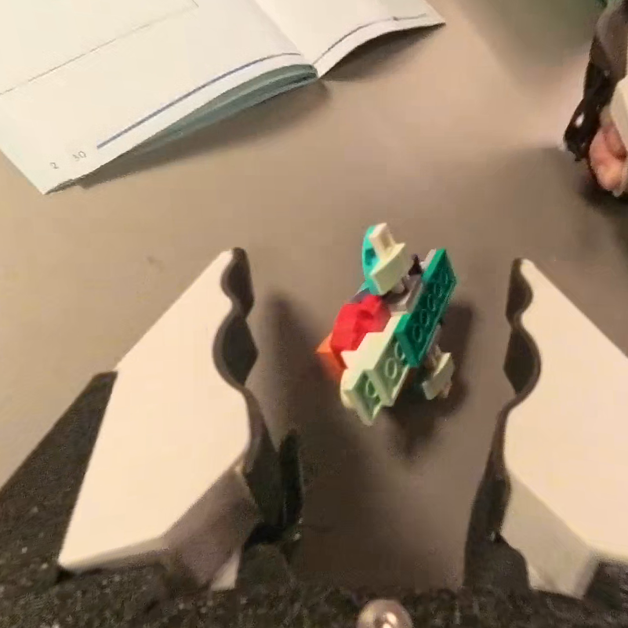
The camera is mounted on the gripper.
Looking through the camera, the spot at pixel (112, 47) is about 17.4 cm away.
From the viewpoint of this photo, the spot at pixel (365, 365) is 13.5 cm away.
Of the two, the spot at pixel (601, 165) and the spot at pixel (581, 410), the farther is the spot at pixel (601, 165).
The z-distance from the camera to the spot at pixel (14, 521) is 7.1 cm.
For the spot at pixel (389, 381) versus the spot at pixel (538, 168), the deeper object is the spot at pixel (538, 168).
